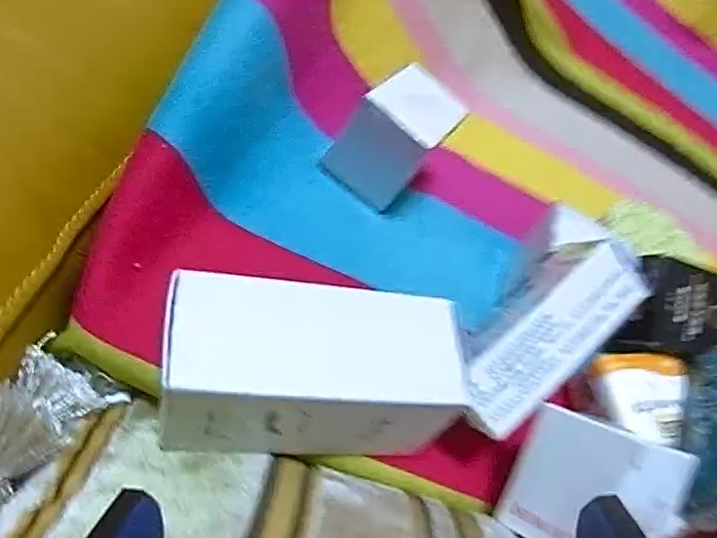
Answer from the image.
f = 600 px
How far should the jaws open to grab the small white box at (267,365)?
Side to side, the width of the small white box at (267,365) is about 4.8 centimeters.
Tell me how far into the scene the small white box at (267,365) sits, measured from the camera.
The range from the camera to the small white box at (267,365) is 14.7 centimeters.
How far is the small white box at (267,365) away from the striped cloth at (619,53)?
The actual distance between the small white box at (267,365) and the striped cloth at (619,53) is close to 46.5 centimeters.
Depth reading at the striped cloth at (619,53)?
Measured from the camera, the striped cloth at (619,53) is 45.0 centimeters away.
